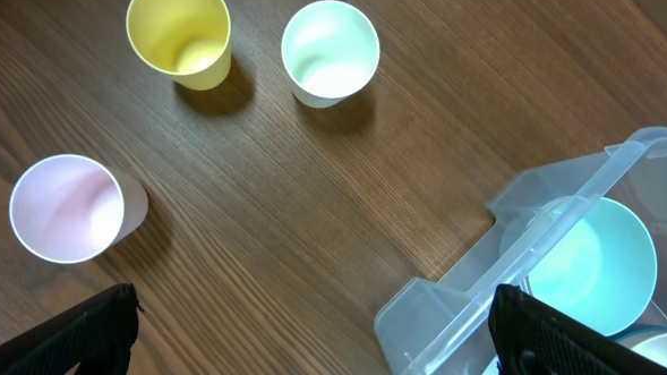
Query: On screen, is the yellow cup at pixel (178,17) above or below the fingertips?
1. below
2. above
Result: 2
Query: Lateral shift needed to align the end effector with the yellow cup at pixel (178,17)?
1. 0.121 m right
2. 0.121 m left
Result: 2
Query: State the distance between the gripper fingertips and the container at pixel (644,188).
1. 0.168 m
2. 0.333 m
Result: 2
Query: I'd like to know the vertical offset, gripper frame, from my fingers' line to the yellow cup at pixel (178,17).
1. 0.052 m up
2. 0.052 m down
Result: 1
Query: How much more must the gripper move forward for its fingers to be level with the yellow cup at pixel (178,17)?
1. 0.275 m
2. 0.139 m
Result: 1
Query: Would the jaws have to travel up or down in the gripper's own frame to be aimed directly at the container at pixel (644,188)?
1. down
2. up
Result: 1
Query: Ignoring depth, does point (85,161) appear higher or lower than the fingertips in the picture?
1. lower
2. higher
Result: 2
